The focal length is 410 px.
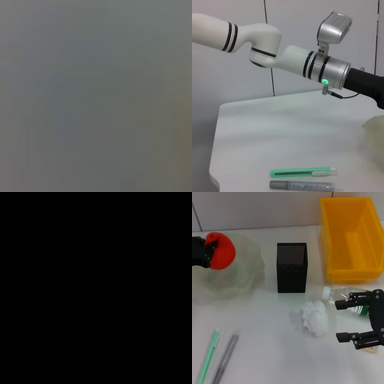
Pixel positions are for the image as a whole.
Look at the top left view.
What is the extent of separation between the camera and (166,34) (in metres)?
0.41

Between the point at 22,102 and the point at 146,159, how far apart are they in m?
0.15

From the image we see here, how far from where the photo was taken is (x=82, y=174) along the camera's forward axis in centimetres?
36.3

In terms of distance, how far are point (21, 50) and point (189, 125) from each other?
0.21 metres

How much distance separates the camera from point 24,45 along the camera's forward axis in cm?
32.1

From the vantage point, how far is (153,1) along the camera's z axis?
15.62 inches

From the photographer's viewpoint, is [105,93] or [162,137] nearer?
[105,93]

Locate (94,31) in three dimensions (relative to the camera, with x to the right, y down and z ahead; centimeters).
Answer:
(-0.1, -5.7, 35.8)

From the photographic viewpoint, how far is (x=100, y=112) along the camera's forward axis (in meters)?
0.37

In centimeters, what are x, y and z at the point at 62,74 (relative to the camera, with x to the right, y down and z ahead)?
(-2.8, -1.8, 34.3)

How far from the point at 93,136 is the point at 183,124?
0.12m

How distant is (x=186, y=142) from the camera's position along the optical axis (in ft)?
1.46

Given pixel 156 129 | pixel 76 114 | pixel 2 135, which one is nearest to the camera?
pixel 2 135

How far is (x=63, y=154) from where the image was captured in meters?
0.35

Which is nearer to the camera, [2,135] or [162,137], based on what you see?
[2,135]

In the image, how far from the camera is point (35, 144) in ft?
1.09

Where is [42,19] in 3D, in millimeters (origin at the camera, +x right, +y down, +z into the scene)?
(-43, -62, 328)

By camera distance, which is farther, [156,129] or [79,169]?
[156,129]

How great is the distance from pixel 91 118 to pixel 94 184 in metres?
0.06

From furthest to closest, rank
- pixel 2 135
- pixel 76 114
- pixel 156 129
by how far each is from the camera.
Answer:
pixel 156 129, pixel 76 114, pixel 2 135

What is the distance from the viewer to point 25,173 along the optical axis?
33.0 cm

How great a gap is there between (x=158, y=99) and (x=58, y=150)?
124 millimetres

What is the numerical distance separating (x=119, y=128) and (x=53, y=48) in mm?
103
